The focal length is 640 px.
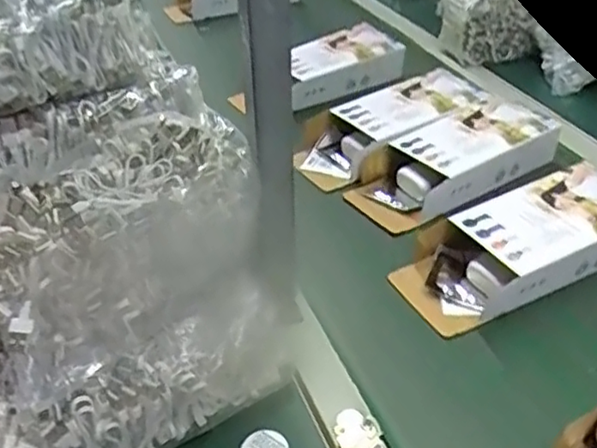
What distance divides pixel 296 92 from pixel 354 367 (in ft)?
1.53

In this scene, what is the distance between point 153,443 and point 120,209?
168 millimetres

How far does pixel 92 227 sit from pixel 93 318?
0.06 metres

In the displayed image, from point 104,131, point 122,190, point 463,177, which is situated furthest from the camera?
point 463,177

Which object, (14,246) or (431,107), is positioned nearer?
(14,246)

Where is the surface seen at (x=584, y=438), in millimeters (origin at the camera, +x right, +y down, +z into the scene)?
(211, 158, 471)

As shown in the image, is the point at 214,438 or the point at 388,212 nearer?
the point at 214,438

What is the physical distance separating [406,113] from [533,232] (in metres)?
0.25

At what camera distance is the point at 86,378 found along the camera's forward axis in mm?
417

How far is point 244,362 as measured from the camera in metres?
0.46

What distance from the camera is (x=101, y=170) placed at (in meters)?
0.49

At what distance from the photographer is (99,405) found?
1.375 ft

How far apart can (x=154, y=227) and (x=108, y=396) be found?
0.383 feet

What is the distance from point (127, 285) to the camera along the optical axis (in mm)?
435

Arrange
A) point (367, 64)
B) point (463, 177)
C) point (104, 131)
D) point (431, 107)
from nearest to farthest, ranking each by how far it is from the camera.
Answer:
1. point (104, 131)
2. point (463, 177)
3. point (431, 107)
4. point (367, 64)

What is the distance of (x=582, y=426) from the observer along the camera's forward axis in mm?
461

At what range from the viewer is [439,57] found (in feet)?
3.17

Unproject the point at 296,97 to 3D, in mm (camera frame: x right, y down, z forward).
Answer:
(-3, -173, 875)

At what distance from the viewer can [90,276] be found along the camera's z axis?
42.9 centimetres

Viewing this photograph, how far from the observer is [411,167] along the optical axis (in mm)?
712

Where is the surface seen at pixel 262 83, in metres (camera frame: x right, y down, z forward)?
(-0.025, -0.098, 0.444)

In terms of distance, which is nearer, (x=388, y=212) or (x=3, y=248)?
(x=3, y=248)

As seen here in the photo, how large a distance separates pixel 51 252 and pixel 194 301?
0.331ft
